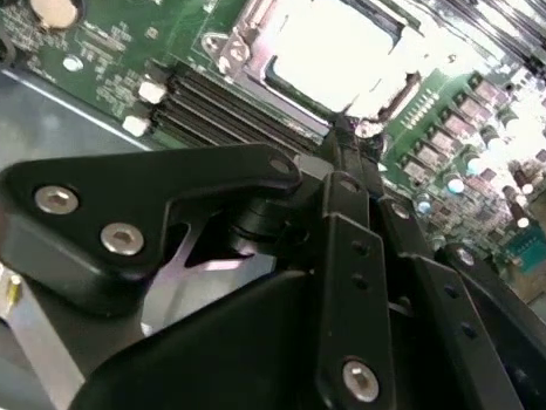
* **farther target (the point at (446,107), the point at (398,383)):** The point at (446,107)
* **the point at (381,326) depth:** 7.3 centimeters
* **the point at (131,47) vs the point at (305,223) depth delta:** 10.8 centimeters
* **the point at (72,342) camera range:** 6.8 centimeters
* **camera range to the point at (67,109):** 23.2 centimeters
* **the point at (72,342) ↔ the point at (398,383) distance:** 4.9 centimeters
